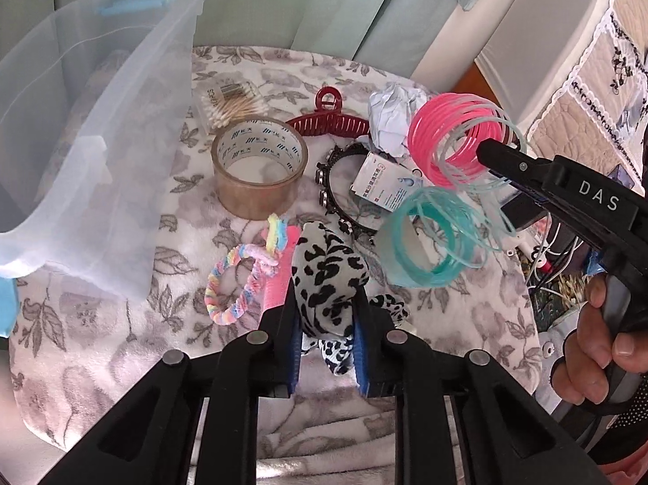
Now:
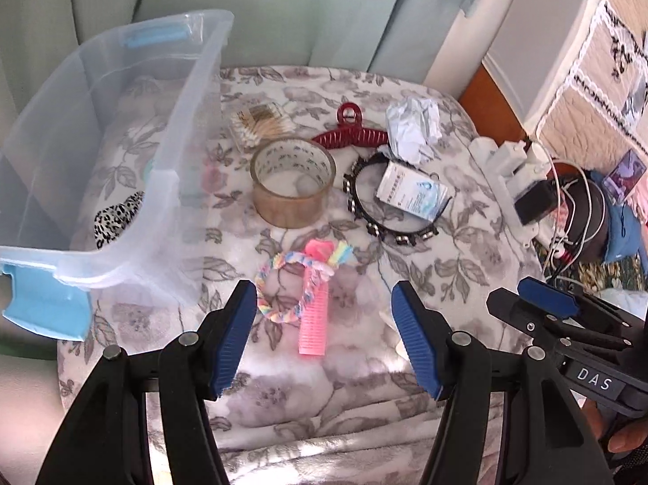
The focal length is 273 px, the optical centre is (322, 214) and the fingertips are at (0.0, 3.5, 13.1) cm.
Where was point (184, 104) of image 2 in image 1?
[126, 70]
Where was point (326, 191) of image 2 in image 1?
[296, 180]
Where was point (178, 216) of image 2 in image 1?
[122, 196]
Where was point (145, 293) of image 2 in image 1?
[91, 283]
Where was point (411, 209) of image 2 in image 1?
[389, 206]
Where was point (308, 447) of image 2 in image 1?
[263, 469]
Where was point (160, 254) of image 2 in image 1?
[84, 236]
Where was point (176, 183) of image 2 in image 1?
[103, 153]
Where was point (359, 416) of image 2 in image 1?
[322, 435]
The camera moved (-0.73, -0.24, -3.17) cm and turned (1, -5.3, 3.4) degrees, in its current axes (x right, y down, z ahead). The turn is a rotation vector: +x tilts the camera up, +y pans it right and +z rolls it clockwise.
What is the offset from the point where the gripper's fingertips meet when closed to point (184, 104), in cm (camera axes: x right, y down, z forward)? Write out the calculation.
Same point in image 1: (126, 70)
Lens distortion: too large to triangulate
Depth ≈ 13.7 cm
Right of the camera ≈ -8.1 cm
Down from the camera ≈ -6.5 cm
From the fingertips = (right, down, depth) - fingertips = (-8.1, -6.5, 13.7) - (0.0, 3.5, 13.1) = (-8.1, -10.0, 0.6) cm
Is that point where the fingertips would close? no
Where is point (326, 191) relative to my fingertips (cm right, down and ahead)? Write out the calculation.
Same point in image 1: (296, 180)
Lens distortion: small
Without the rotation = (296, 180) rotated by (-1, 5.3, -3.4) degrees = (320, 186)
Disparity in x = 320 - 326 = -6 px, too small to triangulate
Depth ≈ 25.7 cm
Right of the camera = (x - centre x) · depth / focal length = (326 - 322) · 25.7 / 273 = 0.4 cm
Down from the camera = (y - centre y) · depth / focal length = (191 - 214) · 25.7 / 273 = -2.2 cm
From the fingertips = (right, down, depth) - fingertips = (0.4, -2.2, 25.7) - (0.0, 3.5, 13.1) = (0.4, -5.7, 12.6) cm
Is that point where the fingertips would close? no
